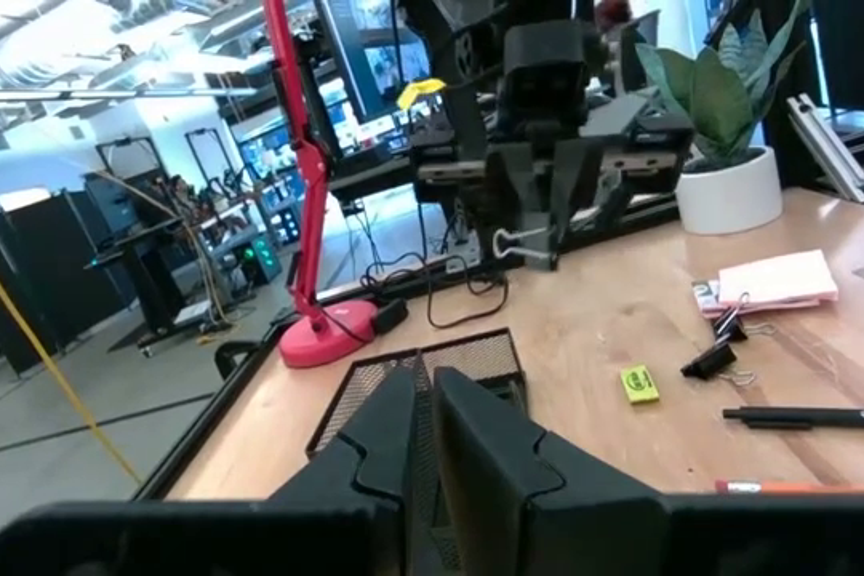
Were the black pen located at (760, 416) exchanged with an item placed at the very middle of the picture, in which direction, right or left, would the item be carried?
A: right
B: left
Answer: A
Is the statement 'the black pen located at (760, 416) is to the left of the gripper, as the camera sees it' true or false?
A: true
B: false
Answer: B
To grab the tiny black clip located at (711, 362), should the operator jog the gripper to the left or right, as seen in the camera image?
A: right
B: left
Answer: A
